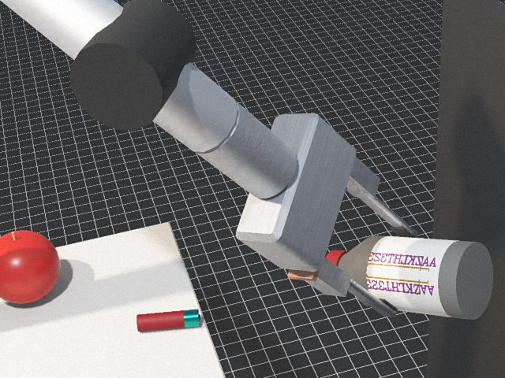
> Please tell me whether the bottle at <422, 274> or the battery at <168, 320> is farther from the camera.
battery
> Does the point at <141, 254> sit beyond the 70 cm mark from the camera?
yes
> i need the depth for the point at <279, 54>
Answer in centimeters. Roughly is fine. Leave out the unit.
297
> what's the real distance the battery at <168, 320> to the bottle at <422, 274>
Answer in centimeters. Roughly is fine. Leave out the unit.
35
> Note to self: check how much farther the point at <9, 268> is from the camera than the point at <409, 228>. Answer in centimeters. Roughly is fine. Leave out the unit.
24
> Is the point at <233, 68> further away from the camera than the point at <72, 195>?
yes
